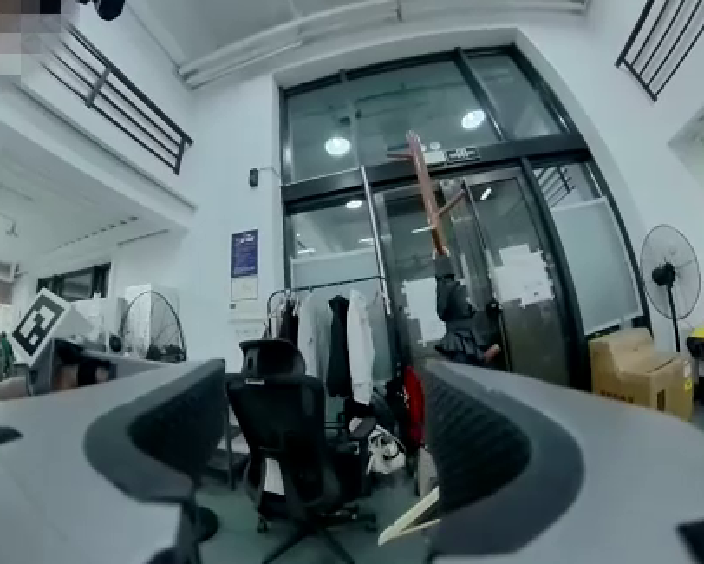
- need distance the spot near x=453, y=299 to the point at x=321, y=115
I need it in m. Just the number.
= 3.16
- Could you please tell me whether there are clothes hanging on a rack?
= Yes, there are.
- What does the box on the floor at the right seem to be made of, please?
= It seems to be made of cardboard.
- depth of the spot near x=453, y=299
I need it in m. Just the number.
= 0.54
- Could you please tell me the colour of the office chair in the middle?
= The office chair is black.
